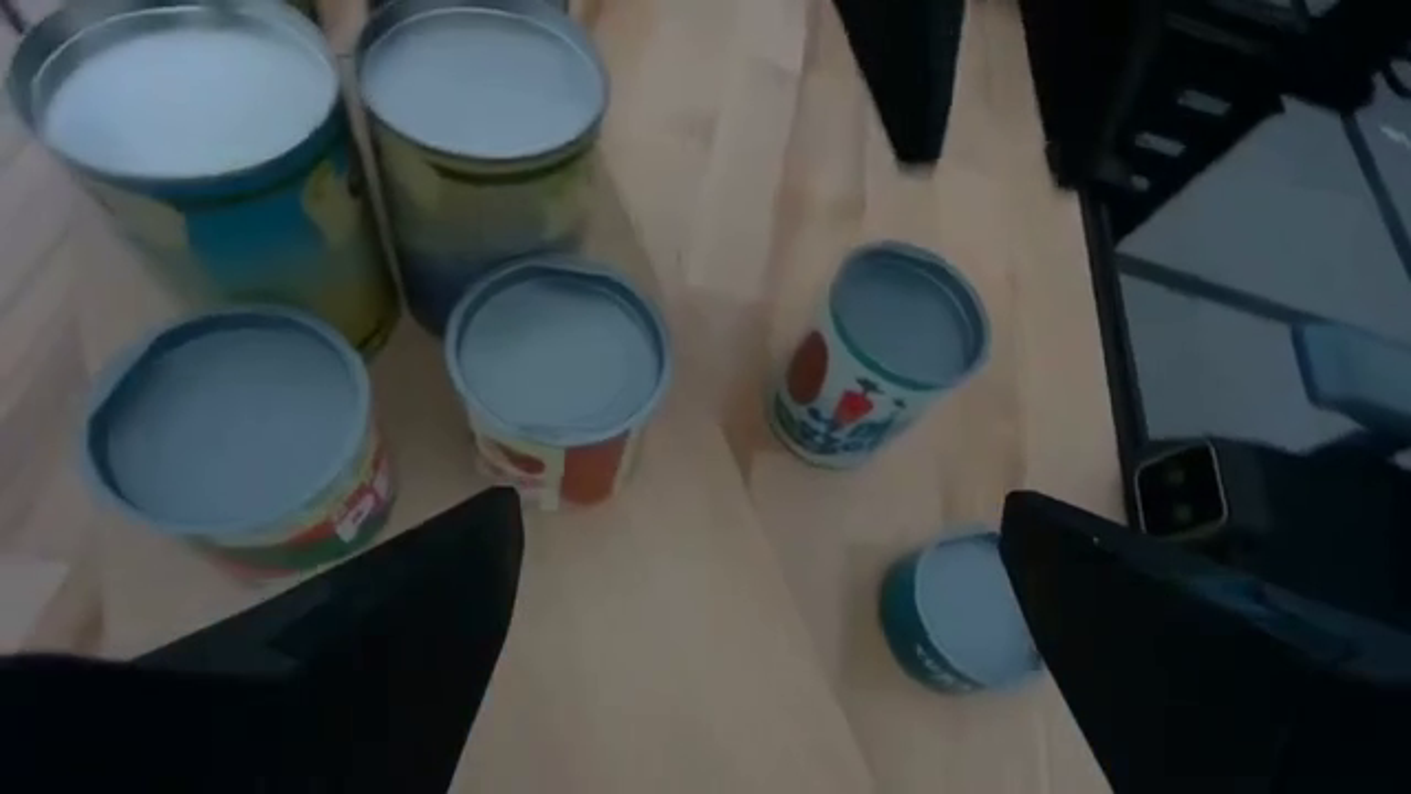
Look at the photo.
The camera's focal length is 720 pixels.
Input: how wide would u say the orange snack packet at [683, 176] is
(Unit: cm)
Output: not in this picture
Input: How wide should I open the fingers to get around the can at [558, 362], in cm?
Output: 6.2 centimeters
